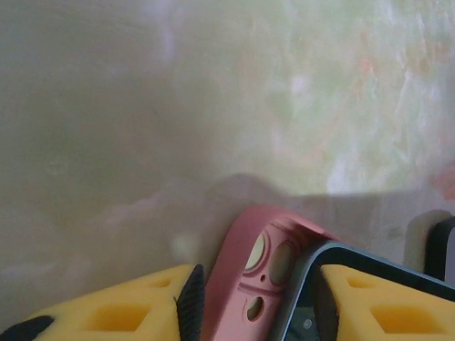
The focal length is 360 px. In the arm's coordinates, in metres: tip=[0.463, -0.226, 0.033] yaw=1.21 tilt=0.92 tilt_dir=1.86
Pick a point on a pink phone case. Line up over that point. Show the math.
Pink phone case: pixel (242, 295)
Spot straight below the gripper: (231, 250)
Offset right in the image ≈ 0.008 m
Offset up in the image ≈ -0.016 m
Image right, in the arm's axes = (cos(yaw), sin(yaw)) = (cos(1.21), sin(1.21)) = (0.353, 0.936)
Image up, in the arm's axes = (-sin(yaw), cos(yaw)) = (-0.936, 0.353)
Move = offset right × image right + offset up × image up = 0.008 × (0.353, 0.936) + (-0.016) × (-0.936, 0.353) = (0.018, 0.002) m
Goal = tip + move = (0.463, -0.226) + (0.018, 0.002) = (0.481, -0.224) m
Distance to move = √(0.018² + 0.002²) = 0.018 m
Lined up before the move (within 0.02 m)? 0.018 < 0.02, so yes
